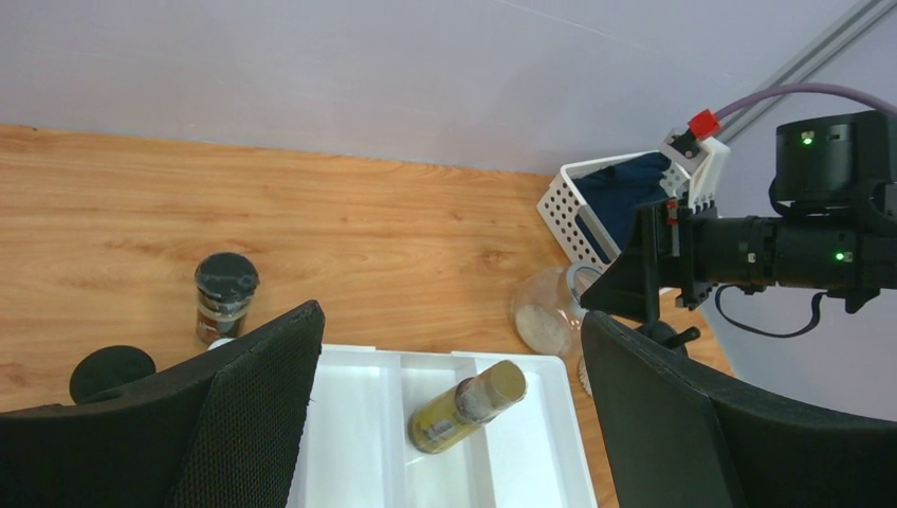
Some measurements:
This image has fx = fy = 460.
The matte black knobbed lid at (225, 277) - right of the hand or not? no
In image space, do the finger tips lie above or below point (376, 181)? below
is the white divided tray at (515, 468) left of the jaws no
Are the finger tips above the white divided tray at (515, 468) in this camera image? yes
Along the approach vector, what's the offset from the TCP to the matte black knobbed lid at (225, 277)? about 11 centimetres
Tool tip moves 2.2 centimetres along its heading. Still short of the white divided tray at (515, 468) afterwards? yes
